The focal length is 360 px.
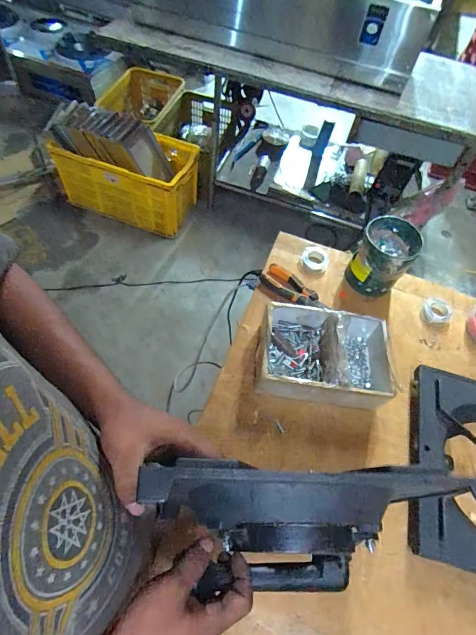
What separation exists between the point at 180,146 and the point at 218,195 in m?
0.29

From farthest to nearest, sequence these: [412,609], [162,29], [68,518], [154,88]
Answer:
1. [154,88]
2. [162,29]
3. [412,609]
4. [68,518]

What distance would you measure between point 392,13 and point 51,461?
5.544 ft

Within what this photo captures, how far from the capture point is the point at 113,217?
1801 mm

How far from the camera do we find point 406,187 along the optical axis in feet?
5.72

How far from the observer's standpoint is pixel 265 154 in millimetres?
1800

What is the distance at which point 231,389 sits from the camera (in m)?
0.64

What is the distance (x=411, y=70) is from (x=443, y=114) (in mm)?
219

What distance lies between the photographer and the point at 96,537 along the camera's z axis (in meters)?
0.29

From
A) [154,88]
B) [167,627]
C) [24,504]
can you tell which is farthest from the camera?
[154,88]

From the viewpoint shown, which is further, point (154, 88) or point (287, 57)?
point (154, 88)

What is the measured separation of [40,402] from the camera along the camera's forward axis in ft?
0.89

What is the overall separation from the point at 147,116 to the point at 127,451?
211.1cm

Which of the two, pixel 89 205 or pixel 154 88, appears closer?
pixel 89 205

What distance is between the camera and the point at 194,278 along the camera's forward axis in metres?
1.73

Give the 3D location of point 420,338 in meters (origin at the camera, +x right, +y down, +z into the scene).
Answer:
(0.368, 0.042, 0.739)

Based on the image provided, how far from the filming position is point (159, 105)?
2.02 meters

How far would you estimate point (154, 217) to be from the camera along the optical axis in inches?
68.41

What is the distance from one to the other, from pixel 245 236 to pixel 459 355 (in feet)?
4.22

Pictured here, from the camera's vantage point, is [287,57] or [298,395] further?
[287,57]

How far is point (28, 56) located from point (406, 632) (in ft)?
9.48

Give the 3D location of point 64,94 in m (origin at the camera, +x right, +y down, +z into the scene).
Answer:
(-0.990, -1.267, 2.018)

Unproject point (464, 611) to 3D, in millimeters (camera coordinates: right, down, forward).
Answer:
(311, 403, 512)
